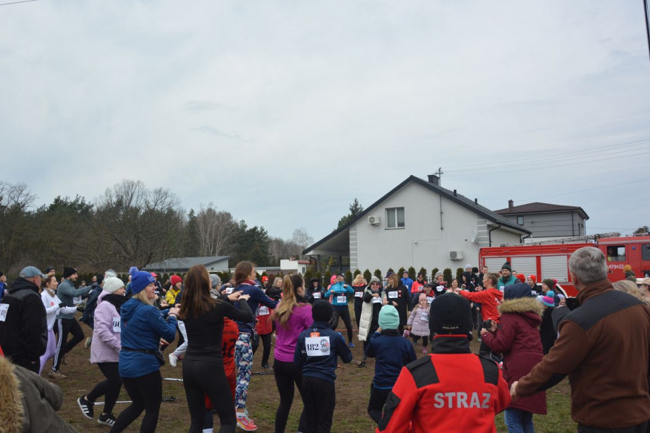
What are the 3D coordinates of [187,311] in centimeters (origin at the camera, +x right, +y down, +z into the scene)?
(-131, 91, 496)

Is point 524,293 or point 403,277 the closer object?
point 524,293

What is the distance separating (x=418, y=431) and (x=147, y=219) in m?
44.6

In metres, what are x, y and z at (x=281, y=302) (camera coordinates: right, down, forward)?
(-0.52, 1.02, 6.28)

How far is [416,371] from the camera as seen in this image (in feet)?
9.91

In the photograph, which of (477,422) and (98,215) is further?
(98,215)

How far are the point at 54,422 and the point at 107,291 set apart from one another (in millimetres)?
4740

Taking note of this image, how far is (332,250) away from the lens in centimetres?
3774

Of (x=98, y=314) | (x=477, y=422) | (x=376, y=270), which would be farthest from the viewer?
(x=376, y=270)

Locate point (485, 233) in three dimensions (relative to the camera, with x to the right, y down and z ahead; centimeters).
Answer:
(907, 96, 3006)

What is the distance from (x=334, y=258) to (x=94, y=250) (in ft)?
64.0

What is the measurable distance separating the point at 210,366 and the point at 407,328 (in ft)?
6.87

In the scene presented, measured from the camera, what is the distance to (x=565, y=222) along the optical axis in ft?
169

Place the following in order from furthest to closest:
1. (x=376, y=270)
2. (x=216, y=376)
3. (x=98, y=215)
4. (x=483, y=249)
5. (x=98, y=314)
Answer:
1. (x=98, y=215)
2. (x=376, y=270)
3. (x=483, y=249)
4. (x=98, y=314)
5. (x=216, y=376)

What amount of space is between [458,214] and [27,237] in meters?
29.8

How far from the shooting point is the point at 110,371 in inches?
262

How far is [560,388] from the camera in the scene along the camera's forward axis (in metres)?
9.66

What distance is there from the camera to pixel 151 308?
18.0ft

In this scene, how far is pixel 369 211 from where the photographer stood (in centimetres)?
3291

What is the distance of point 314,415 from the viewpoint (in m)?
5.45

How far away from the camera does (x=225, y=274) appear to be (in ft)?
126

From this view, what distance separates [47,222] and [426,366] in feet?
138

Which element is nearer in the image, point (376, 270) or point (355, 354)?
point (355, 354)
